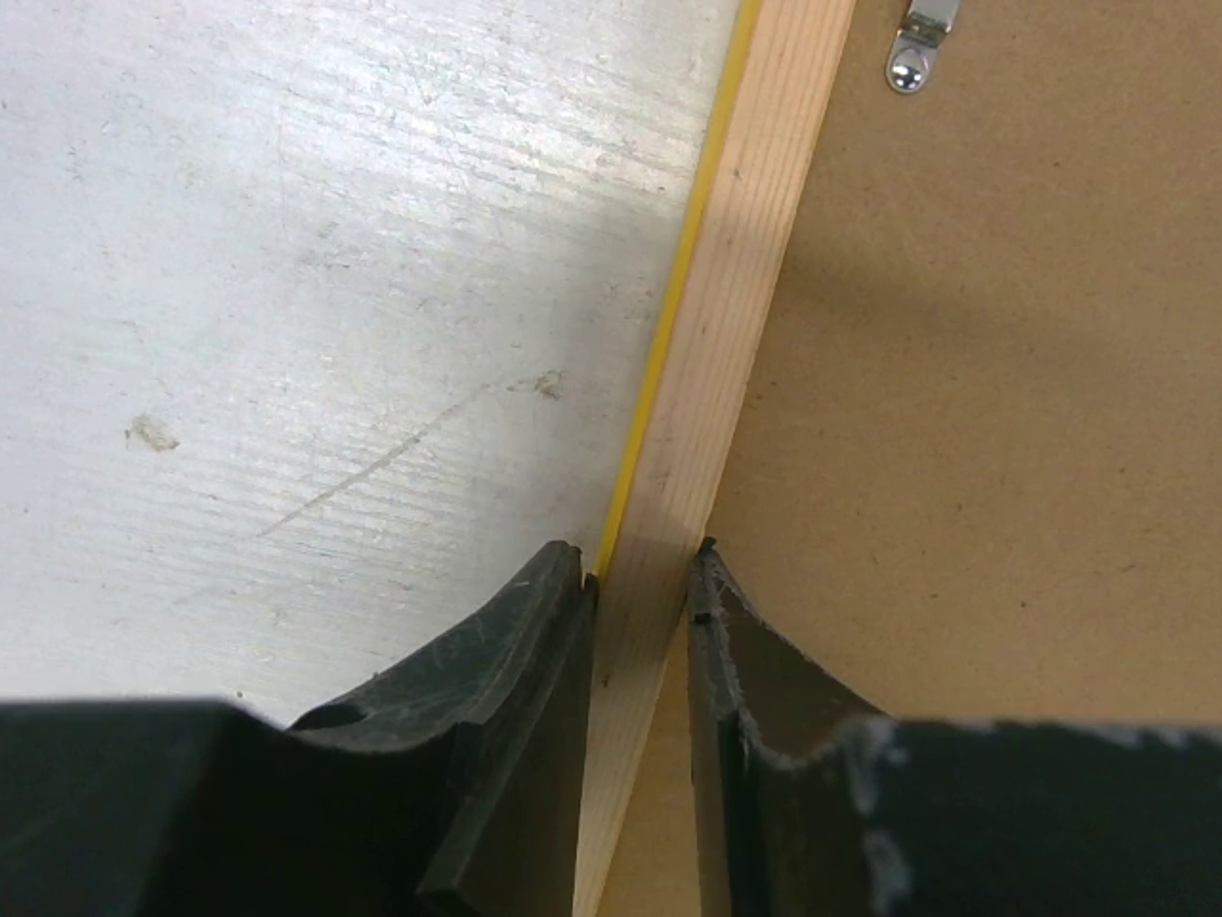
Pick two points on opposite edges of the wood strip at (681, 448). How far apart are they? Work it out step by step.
True size ≈ 1.5 cm
Opposite edges: (644, 438), (725, 461)
Apparent size = √((725 − 644)² + (461 − 438)²) = 84 px
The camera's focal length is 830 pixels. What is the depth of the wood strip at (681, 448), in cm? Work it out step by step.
Distance from the camera = focal length × true size ÷ apparent size = 830 × 1.5 ÷ 84 = 14.8 cm
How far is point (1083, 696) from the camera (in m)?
0.171
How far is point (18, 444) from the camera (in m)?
0.145
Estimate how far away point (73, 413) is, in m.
0.144
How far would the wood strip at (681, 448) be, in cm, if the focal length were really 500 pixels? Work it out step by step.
Distance from the camera = focal length × true size ÷ apparent size = 500 × 1.5 ÷ 84 = 8.9 cm
